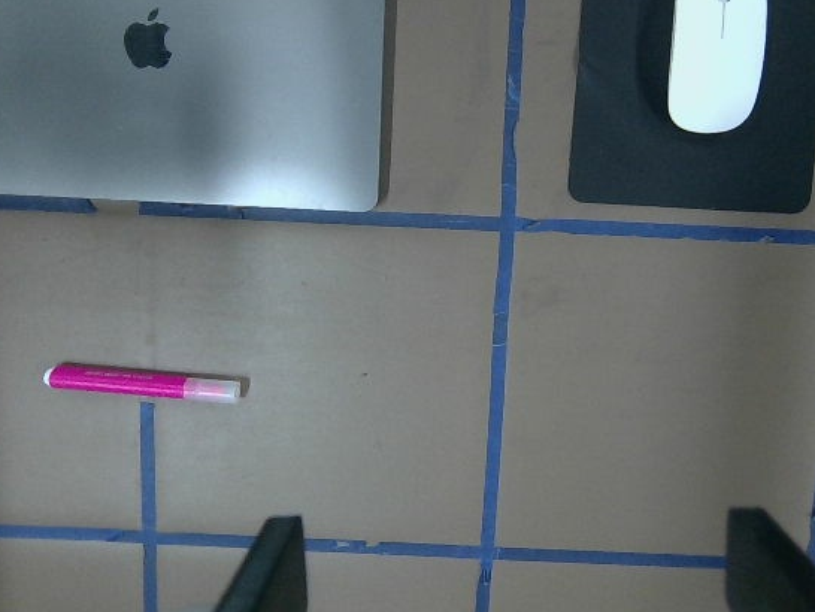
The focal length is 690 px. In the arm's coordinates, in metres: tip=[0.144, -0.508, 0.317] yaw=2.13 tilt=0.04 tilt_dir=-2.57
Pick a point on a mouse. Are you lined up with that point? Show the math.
Mouse: at (720, 20)
Where the gripper would land: (479, 326)
Error right in the image: about 0.154 m
Error up in the image: about 0.196 m
Image right, in the arm's axes = (cos(yaw), sin(yaw)) = (cos(2.13), sin(2.13)) = (-0.531, 0.848)
Image up, in the arm's axes = (-sin(yaw), cos(yaw)) = (-0.848, -0.531)
Move = error right * image right + error up * image up = 0.154 * (-0.531, 0.848) + 0.196 * (-0.848, -0.531) = (-0.248, 0.027) m
Target = tip + move = (0.144, -0.508) + (-0.248, 0.027) = (-0.104, -0.481) m
Distance to move = sqrt((-0.248)^2 + 0.027^2) = 0.249 m
Lined up (within 0.02 m)? 0.249 >= 0.02, so no
